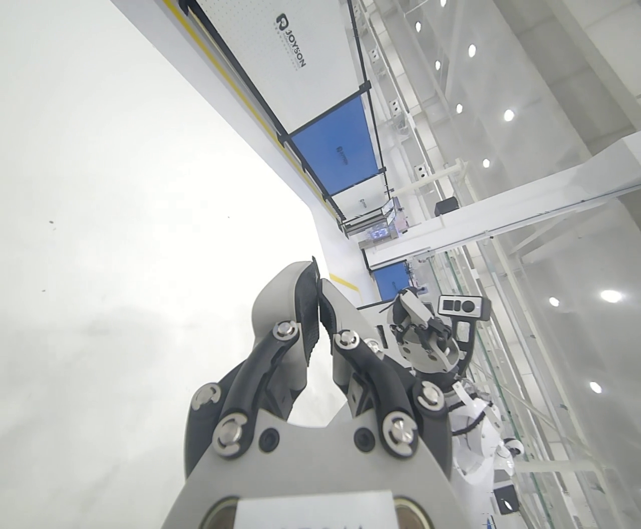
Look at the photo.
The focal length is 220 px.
Say the depth of pixel (x=541, y=278). A rough figure will do. Spell it out.
Eleven feet

Pick the farther one: pixel (x=422, y=84) or pixel (x=102, y=79).
Pixel (x=422, y=84)

Which sits further from the lens, pixel (x=543, y=364) or pixel (x=512, y=47)?
Pixel (x=543, y=364)

Can you estimate how far pixel (x=512, y=47) is from pixel (x=422, y=84)? A rough figure will do. Spell it out.
Five feet

